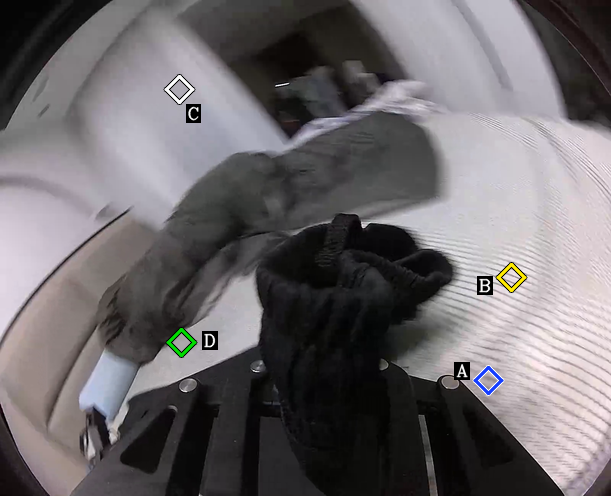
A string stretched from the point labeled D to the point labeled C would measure sixty-six inches.
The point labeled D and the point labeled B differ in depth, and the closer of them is the point labeled B.
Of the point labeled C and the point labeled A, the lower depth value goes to the point labeled A.
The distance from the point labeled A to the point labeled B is five inches.
